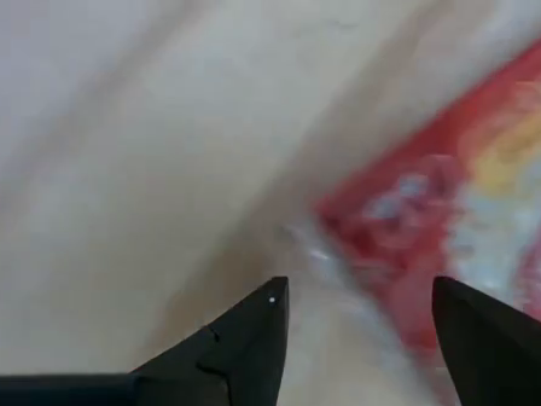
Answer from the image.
To face the red food packet located at [533, 195] head-on, the hand should translate 0.064 m right and 0.018 m up.
